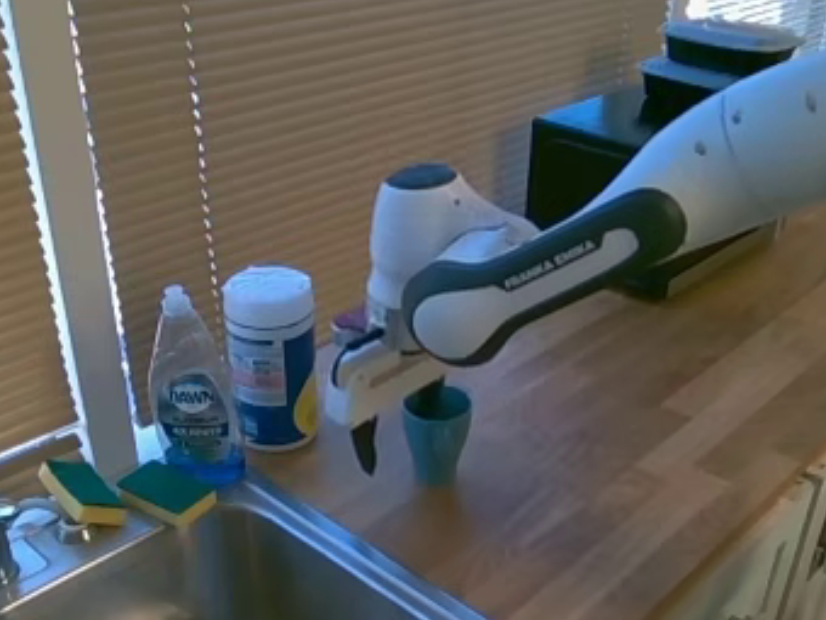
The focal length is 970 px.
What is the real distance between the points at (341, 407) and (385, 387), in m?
0.056
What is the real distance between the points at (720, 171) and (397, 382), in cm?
40.8
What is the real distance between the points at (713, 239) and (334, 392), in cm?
39.7
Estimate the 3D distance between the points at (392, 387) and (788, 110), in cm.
47.0
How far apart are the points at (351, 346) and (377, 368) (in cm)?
4.3
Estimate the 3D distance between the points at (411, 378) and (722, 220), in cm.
38.8
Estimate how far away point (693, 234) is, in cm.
75.6
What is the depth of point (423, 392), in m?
1.108
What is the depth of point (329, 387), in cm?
99.7
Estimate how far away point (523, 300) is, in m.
0.809
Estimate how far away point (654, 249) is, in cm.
75.3
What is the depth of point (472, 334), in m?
0.835
